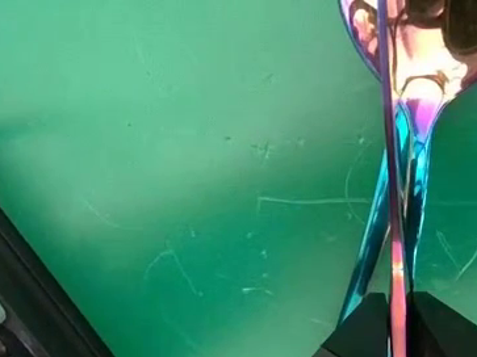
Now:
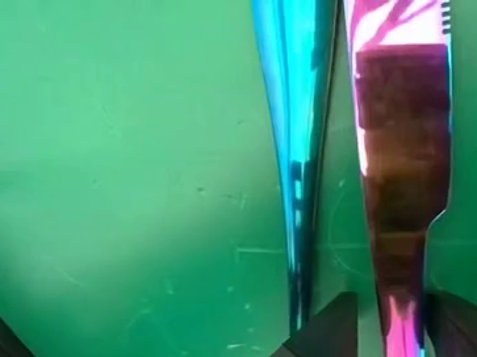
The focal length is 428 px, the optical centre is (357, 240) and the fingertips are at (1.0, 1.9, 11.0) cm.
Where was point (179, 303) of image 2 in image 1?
[200, 246]
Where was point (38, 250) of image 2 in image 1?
[73, 187]
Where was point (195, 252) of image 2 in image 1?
[219, 198]
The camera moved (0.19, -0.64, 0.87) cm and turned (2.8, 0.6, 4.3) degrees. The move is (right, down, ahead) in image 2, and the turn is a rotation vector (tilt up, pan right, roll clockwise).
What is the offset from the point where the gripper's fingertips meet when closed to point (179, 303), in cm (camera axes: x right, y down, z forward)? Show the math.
In image 1: (200, 246)
Lens distortion: small
Without the rotation = (200, 246) rotated by (-2.8, -0.6, -4.3) degrees = (196, 279)
Disparity in y = 279 - 303 = -24 px
Pixels from centre = 279 - 240 = 39 px
Depth = (focal length × move down - pixels from centre × move ahead) / disparity = (428 × (-0.64) - 39 × 0.87) / (-24) = (-273.92 - 33.93) / (-24) = -307.85 / (-24) = 12.8 cm
Right of the camera = (x - centre x) × depth / focal length = (179 - 357) × 12.8 / 428 = -5.3 cm
Down from the camera = (y - centre y) × depth / focal length = (303 - 240) × 12.8 / 428 = 1.9 cm
Offset = (right, down, depth) - fingertips = (-5.3, 1.9, 12.8) - (1.0, 1.9, 11.0) = (-6.3, 0.0, 1.8) cm
Between the fingers? no
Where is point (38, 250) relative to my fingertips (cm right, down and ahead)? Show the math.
In image 1: (73, 187)
Lens distortion: small
Without the rotation = (73, 187) rotated by (-2.8, -0.6, -4.3) degrees = (65, 229)
Disparity in x = 65 - 38 = 27 px
Pixels from centre = 65 - 357 = -292 px
Depth = (focal length × move right - pixels from centre × move ahead) / disparity = (428 × 0.19 - (-292) × 0.87) / 27 = (81.32 - (-254.04)) / 27 = 335.36 / 27 = 12.4 cm
Right of the camera ≈ -9.4 cm
Down from the camera ≈ 0.3 cm
Offset = (right, down, depth) - fingertips = (-9.4, 0.3, 12.4) - (1.0, 1.9, 11.0) = (-10.4, -1.6, 1.4) cm
Between the fingers? no
